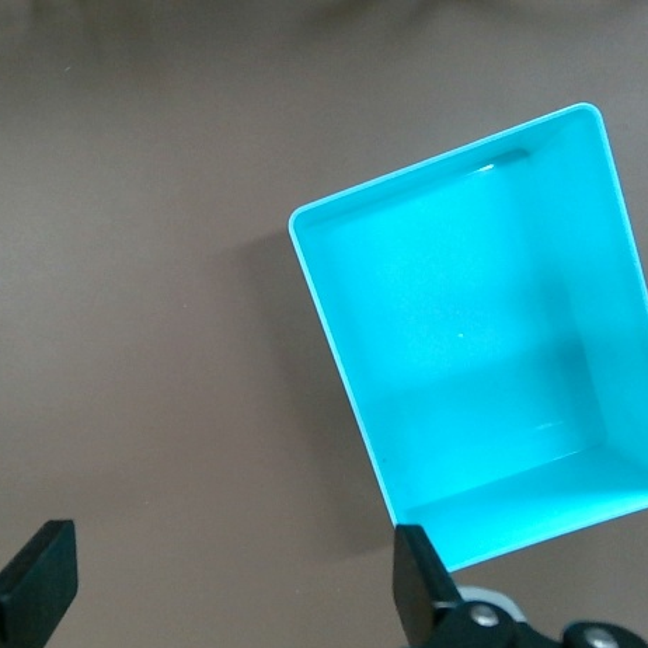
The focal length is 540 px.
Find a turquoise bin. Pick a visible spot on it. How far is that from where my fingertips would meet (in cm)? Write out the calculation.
Where the fingertips would meet: at (239, 536), depth ≈ 16.4 cm
Turquoise bin: at (476, 277), depth ≈ 50.8 cm
Ahead = object depth − fingertip depth = 50.8 − 16.4 = 34.4 cm
Right of the fingertips ≈ 19.9 cm
Down from the fingertips ≈ -11.8 cm
Total distance = √(ahead² + right² + down²) = √(34.4² + 19.9² + (-11.8)²) = 41.5 cm
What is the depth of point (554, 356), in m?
0.516
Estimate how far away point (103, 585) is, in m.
0.562
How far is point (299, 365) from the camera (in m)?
0.524
